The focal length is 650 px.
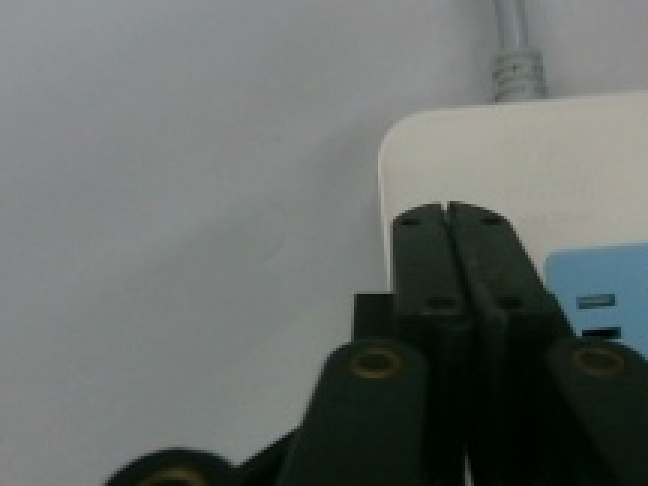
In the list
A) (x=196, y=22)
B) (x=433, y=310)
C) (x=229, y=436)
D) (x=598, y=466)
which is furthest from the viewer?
(x=196, y=22)

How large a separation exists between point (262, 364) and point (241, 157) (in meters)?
0.05

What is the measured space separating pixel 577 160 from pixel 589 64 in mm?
49

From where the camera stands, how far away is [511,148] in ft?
0.45

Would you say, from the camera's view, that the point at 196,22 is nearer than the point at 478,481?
No

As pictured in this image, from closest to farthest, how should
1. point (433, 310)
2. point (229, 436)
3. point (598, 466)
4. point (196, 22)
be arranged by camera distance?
point (598, 466)
point (433, 310)
point (229, 436)
point (196, 22)

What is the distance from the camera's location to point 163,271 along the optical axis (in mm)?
169

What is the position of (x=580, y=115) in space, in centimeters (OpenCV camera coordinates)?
(5.6, -2.8, 13.6)

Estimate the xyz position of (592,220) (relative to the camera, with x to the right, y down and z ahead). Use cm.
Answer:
(5.6, -0.5, 13.0)

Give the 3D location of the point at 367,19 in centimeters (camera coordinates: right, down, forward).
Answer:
(1.2, -6.2, 17.7)

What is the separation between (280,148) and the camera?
0.17 metres

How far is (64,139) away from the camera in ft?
0.59

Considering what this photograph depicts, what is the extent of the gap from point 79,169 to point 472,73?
10.7 centimetres

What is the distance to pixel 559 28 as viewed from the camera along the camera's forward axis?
17.1 cm

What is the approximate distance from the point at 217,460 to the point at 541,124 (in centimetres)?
10.4

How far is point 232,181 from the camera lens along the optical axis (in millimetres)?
172

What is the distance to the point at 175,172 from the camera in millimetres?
175

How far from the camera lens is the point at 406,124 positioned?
14.2cm

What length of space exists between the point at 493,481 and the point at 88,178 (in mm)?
136

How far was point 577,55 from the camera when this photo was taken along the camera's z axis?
0.17 m

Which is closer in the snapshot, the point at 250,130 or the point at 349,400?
the point at 349,400

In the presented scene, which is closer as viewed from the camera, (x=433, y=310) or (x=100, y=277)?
(x=433, y=310)

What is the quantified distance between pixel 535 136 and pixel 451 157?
0.061 ft
